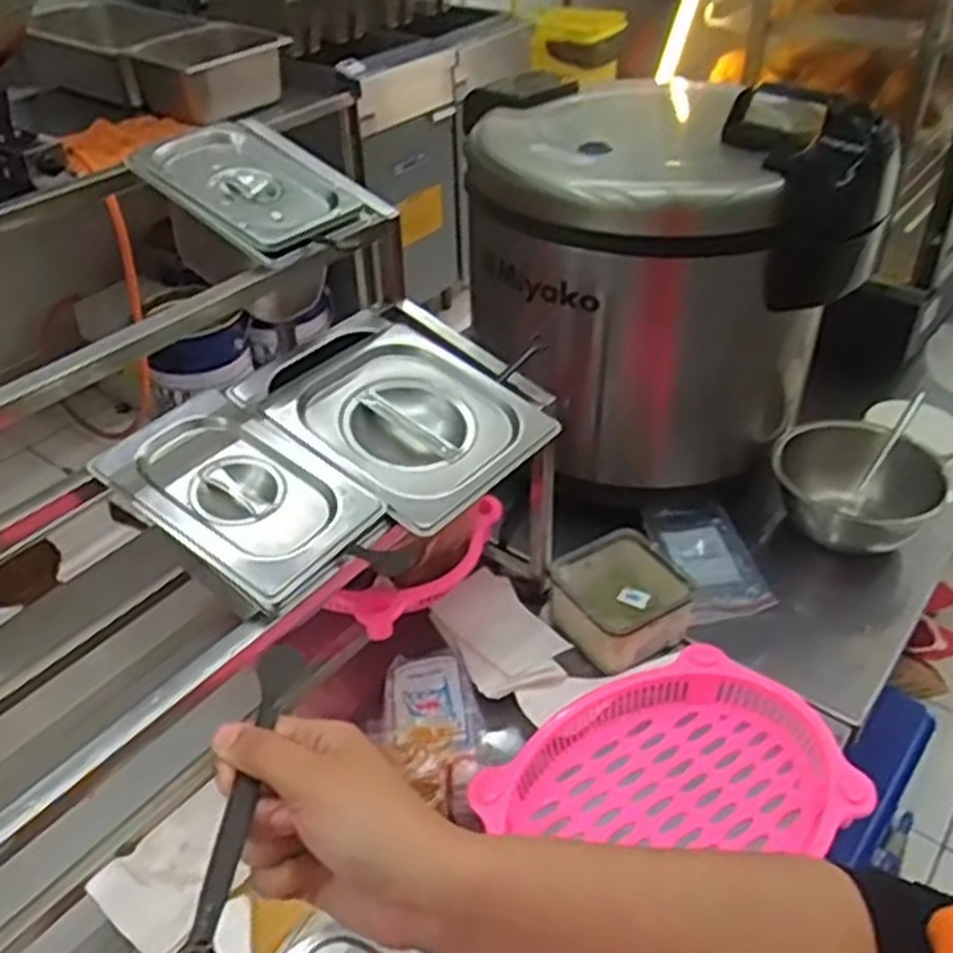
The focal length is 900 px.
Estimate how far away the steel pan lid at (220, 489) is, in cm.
61.5
